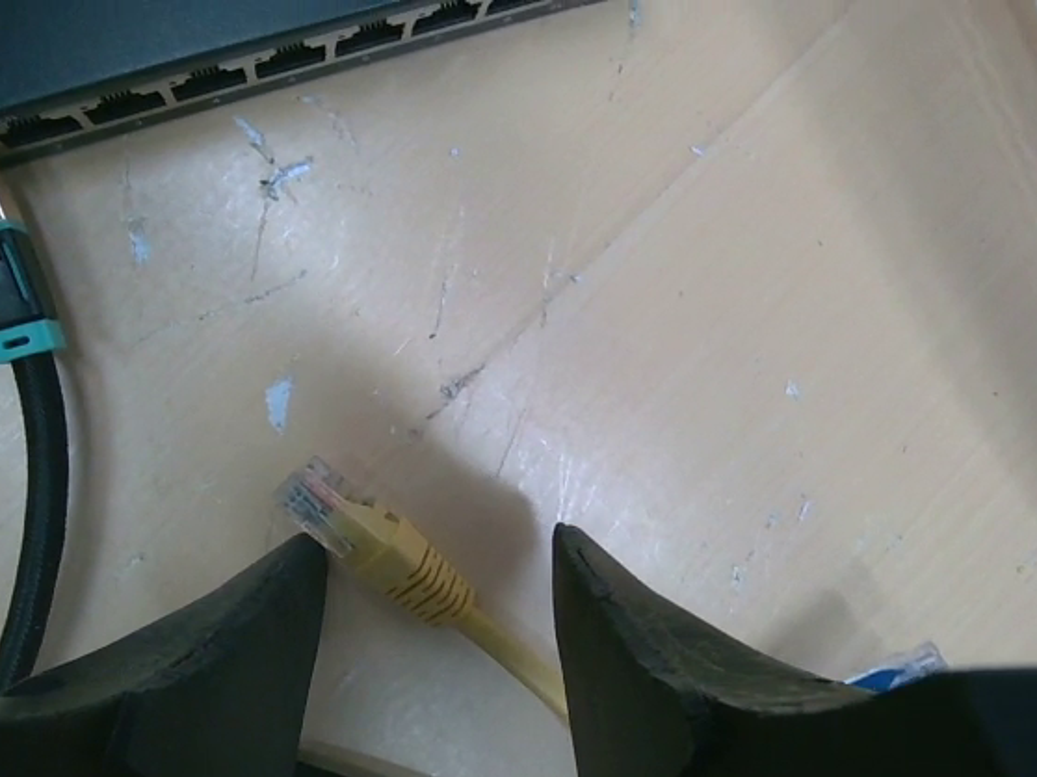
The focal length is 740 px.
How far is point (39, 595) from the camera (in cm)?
13.0
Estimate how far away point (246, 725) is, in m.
0.091
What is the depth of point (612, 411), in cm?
15.9
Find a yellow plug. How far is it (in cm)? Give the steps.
Pixel: (363, 543)
Endpoints: (417, 615), (451, 565)
Apparent span = √((451 − 417)² + (615 − 565)²) = 60 px
Physical span ≈ 1.2 cm
Depth = focal length × physical span / apparent span = 740 × 1.2 / 60 = 14.8 cm
